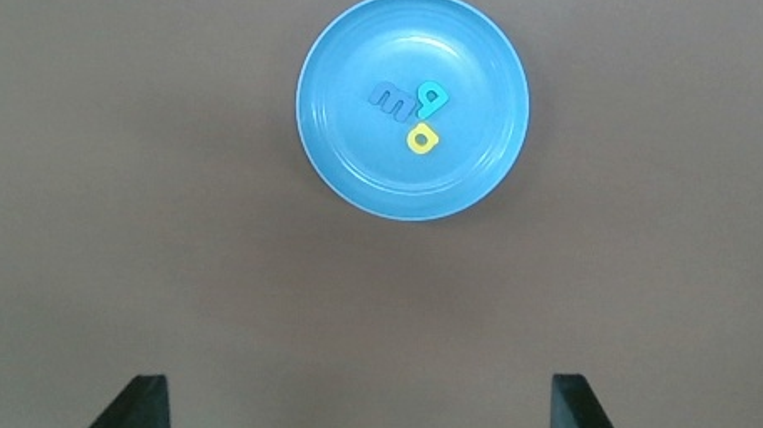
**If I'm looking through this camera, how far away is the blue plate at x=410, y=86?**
56.5 centimeters

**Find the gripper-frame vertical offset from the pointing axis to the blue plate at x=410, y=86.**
7.7 centimeters up

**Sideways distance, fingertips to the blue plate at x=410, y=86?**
1.6 centimeters right

